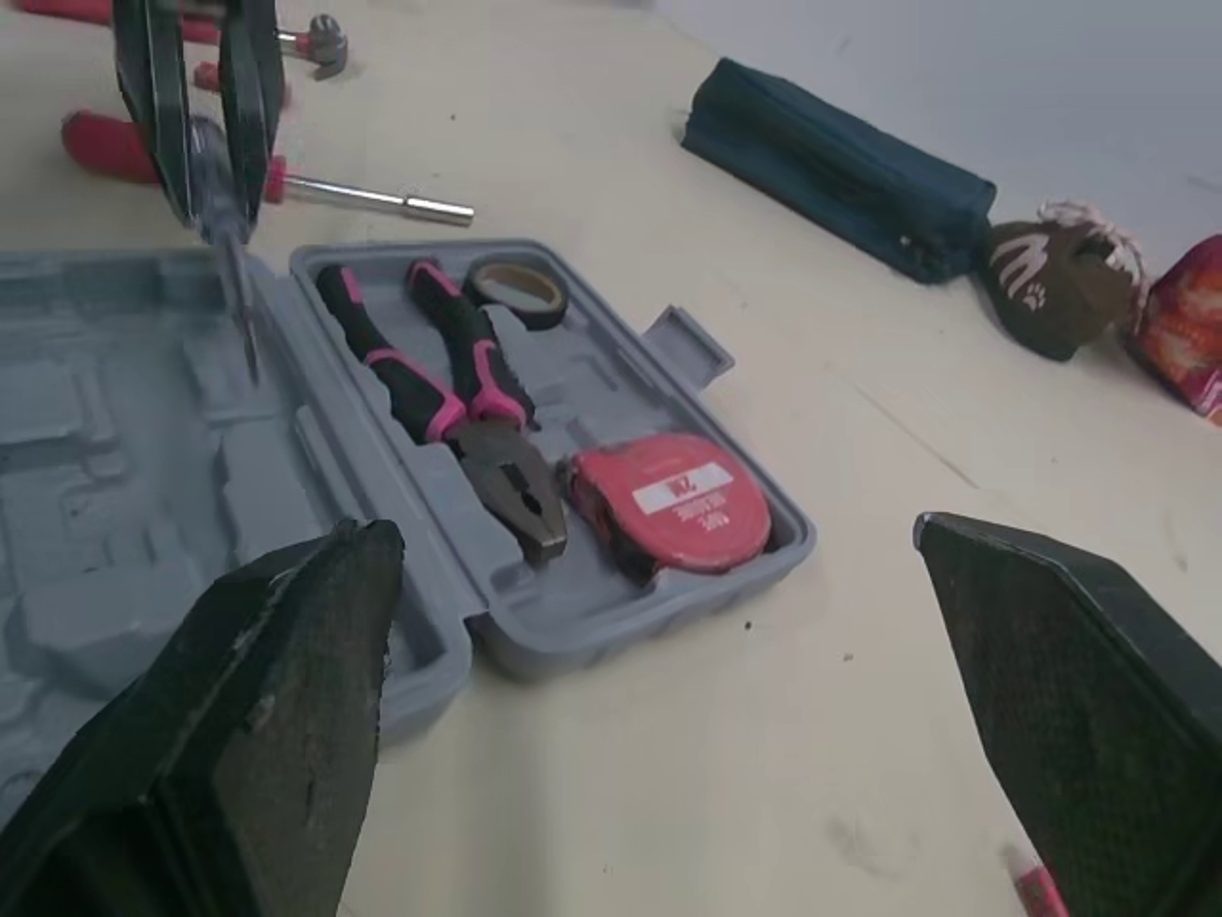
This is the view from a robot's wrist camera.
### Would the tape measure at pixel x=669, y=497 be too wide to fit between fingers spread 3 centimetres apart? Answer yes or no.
yes

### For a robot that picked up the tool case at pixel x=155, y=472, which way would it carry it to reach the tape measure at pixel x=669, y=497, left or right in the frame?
right

